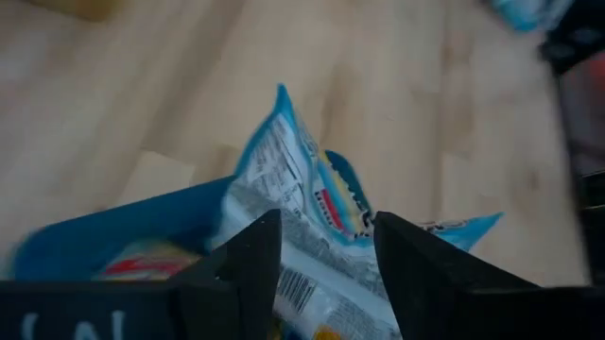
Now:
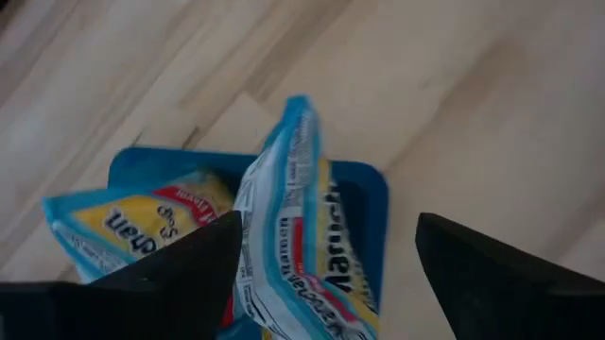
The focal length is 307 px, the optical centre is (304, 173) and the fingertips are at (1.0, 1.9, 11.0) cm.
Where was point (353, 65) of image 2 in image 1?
[245, 101]
